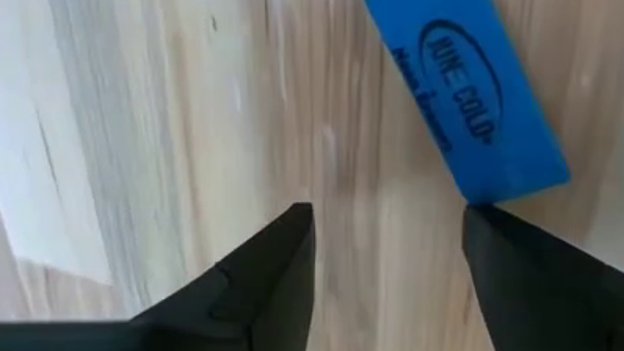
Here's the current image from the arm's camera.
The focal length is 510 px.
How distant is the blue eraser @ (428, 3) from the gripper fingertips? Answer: I'd put it at 4.7 cm.
